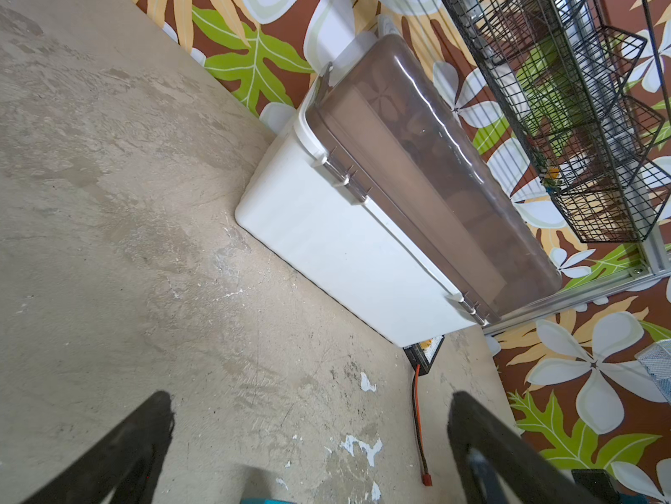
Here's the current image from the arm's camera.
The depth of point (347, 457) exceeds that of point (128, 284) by 3.2 inches.
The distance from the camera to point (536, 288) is 13.1 inches.
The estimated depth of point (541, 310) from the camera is 32.8 inches.
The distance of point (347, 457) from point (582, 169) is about 23.5 inches.
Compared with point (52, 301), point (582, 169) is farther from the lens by 15.1 inches.
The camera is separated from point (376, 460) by 12.1 inches.
